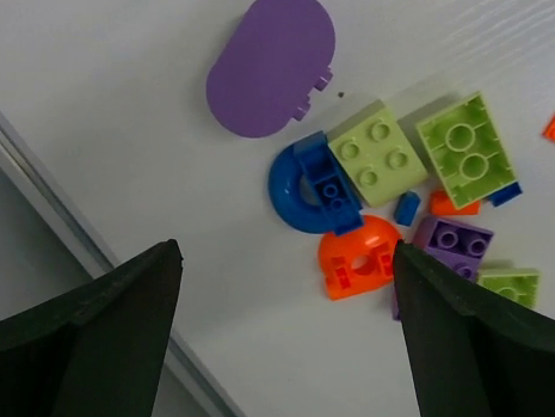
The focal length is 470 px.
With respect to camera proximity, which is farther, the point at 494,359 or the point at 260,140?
the point at 260,140

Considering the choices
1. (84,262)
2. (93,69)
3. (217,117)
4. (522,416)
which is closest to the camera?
(522,416)

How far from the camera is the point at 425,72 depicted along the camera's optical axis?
214 mm

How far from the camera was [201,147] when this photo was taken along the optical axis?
0.236m

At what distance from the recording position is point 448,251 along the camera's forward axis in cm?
23.0

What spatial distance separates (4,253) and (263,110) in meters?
0.222

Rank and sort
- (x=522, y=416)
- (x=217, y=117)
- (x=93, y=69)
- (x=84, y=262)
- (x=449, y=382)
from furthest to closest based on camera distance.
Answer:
(x=84, y=262), (x=93, y=69), (x=217, y=117), (x=449, y=382), (x=522, y=416)

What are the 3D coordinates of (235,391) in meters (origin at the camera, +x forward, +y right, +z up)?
(0.301, -0.026, -0.116)

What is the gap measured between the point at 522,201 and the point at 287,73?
0.142 m

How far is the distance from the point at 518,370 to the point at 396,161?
0.158 meters

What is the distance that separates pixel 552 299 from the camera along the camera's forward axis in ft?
0.851

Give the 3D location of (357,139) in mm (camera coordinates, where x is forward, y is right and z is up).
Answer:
(209, 36, 31)

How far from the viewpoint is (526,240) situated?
24.5 cm

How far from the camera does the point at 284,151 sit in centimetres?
23.0

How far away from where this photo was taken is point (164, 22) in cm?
21.3

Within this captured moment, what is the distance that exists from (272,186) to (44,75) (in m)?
0.120

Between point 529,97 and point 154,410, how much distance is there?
337 millimetres

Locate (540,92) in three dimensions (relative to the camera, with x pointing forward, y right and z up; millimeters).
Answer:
(214, 126, 55)

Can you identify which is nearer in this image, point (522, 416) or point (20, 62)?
point (522, 416)

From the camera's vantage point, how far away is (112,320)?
10.2 centimetres

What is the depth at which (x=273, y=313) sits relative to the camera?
274 mm

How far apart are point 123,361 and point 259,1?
14.1 centimetres

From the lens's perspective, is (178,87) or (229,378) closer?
(178,87)
